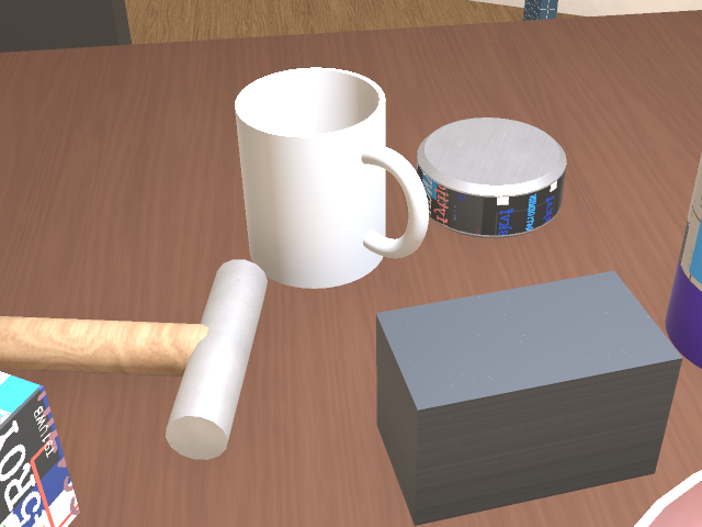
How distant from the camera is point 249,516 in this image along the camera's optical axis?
39.6cm

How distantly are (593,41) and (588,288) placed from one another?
1.330 ft

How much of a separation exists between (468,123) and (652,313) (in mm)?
163

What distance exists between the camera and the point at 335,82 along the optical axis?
0.522 metres

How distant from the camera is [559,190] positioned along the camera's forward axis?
55.0 centimetres

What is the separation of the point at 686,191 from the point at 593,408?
25.3 centimetres

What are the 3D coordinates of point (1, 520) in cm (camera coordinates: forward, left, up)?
(35.2, 12.7, -9.3)

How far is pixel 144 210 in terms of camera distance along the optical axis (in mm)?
580

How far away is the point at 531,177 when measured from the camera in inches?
21.01

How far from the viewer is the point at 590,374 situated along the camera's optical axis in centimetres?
36.5

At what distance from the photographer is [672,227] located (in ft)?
1.814

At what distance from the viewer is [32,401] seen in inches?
13.87

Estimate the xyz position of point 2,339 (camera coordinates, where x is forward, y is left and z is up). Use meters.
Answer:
(0.453, 0.163, -0.036)

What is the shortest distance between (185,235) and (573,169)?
241 mm

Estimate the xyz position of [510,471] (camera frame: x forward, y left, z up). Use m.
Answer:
(0.385, -0.063, -0.082)

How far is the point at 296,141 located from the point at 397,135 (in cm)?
19.3

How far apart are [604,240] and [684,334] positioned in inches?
3.76

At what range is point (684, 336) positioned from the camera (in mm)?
462
